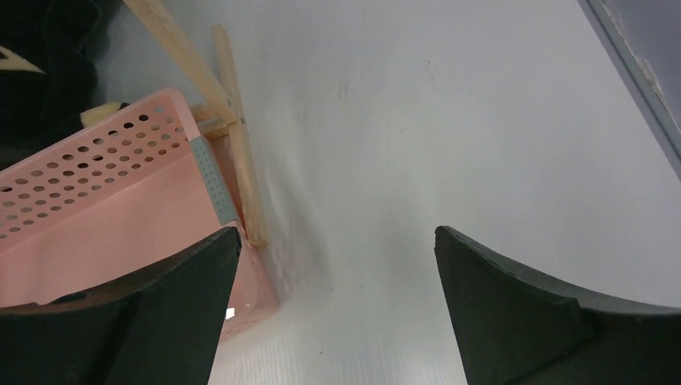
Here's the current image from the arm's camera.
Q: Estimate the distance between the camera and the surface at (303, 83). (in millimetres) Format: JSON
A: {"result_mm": 380}
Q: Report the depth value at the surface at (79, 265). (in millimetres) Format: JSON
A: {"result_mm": 338}
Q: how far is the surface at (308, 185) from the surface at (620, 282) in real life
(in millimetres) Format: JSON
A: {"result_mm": 266}
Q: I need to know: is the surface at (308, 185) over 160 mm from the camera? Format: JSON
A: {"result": true}
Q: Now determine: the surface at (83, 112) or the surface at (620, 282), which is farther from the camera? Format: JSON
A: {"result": "surface at (83, 112)"}
